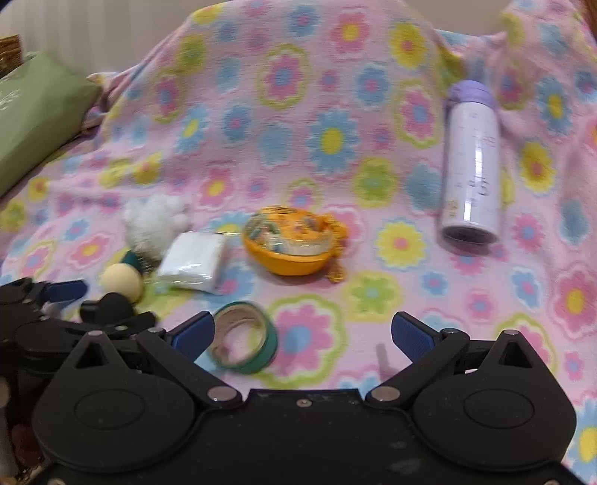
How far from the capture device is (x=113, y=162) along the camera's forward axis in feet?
1.149

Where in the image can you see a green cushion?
(34, 119)

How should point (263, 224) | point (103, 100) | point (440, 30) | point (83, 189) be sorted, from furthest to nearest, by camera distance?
1. point (103, 100)
2. point (83, 189)
3. point (440, 30)
4. point (263, 224)

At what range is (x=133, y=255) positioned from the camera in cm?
23.0

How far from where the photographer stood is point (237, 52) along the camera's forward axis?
11.33 inches

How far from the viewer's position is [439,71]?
0.856 ft

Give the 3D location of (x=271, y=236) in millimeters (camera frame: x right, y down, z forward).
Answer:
(-26, -7, 213)

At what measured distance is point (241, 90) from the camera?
12.00 inches

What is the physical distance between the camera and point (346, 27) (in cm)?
24.9

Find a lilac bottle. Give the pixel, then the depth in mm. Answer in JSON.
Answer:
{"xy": [471, 163], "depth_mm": 237}

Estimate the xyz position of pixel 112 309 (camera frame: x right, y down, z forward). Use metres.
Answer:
(-0.150, 0.049, 0.175)

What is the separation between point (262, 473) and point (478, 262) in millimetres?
271

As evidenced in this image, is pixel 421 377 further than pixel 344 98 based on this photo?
No

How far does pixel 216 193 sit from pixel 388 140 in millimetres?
216

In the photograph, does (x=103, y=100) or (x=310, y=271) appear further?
(x=103, y=100)

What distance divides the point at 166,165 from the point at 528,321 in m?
0.449

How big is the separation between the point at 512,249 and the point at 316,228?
0.695 feet

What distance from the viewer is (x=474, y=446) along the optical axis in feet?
0.115

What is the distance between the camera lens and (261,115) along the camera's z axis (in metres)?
0.309

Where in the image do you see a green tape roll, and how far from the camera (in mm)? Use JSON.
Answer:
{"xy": [244, 338], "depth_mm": 193}
